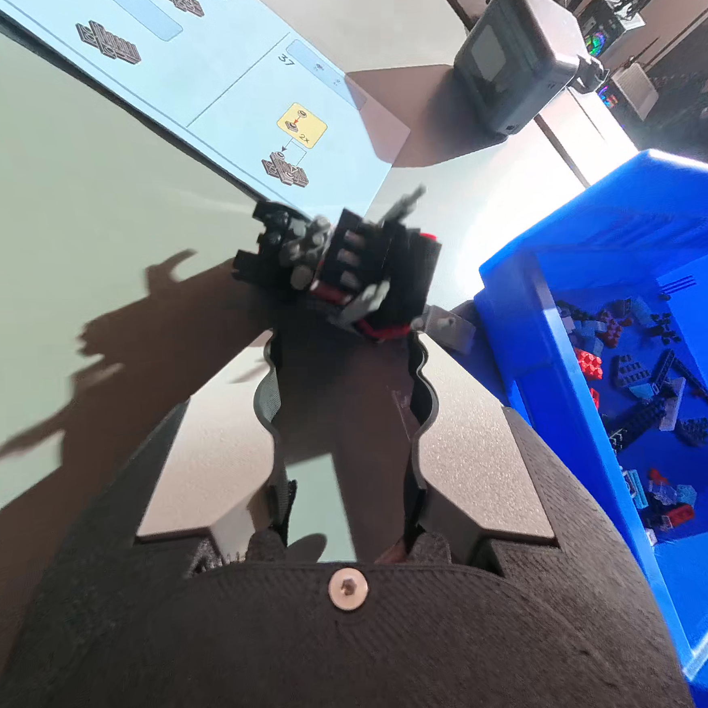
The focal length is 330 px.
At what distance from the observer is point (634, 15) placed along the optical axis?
194.1 centimetres

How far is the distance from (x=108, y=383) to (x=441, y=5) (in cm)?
41.8

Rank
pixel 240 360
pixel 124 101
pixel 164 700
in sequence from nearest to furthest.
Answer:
pixel 164 700
pixel 240 360
pixel 124 101

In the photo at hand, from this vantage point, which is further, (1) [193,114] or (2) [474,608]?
(1) [193,114]

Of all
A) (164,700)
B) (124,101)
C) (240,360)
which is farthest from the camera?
(124,101)

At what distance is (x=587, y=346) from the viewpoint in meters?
0.249

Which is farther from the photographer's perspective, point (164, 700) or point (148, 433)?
point (148, 433)

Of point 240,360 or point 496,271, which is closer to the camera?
point 240,360

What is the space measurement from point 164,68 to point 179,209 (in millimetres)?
80

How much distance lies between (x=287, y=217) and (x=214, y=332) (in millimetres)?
58

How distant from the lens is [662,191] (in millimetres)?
159

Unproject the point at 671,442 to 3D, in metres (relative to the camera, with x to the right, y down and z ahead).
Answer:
(0.255, 0.072, 0.264)

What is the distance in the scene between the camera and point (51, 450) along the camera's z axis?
0.108m

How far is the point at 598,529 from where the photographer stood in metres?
0.064

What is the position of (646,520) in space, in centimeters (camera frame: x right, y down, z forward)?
(19.7, 11.4, 21.9)

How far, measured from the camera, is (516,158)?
0.293 metres

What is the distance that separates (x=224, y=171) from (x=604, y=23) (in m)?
2.795

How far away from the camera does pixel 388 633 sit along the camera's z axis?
0.045m

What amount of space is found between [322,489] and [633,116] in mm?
2250

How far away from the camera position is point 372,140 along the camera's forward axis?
0.220 metres

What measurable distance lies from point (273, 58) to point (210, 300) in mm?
165

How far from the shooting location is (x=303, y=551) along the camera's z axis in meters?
0.132

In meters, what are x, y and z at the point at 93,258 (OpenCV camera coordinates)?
(-0.105, -0.038, 0.131)
